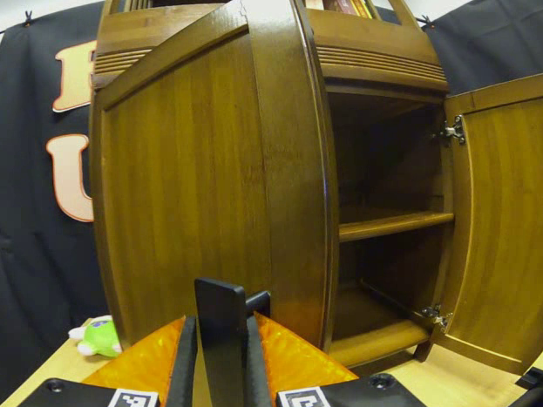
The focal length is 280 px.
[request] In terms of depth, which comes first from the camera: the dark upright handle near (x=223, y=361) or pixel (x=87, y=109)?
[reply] The dark upright handle near (x=223, y=361)
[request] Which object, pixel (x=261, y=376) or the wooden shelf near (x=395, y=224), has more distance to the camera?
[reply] The wooden shelf near (x=395, y=224)
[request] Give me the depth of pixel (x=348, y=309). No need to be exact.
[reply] 627mm
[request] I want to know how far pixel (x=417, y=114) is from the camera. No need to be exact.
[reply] 485mm
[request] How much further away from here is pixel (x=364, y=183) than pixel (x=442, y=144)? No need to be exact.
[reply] 307mm
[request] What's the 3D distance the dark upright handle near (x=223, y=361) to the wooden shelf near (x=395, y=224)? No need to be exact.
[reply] 352mm
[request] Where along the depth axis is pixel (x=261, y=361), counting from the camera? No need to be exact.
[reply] 92mm
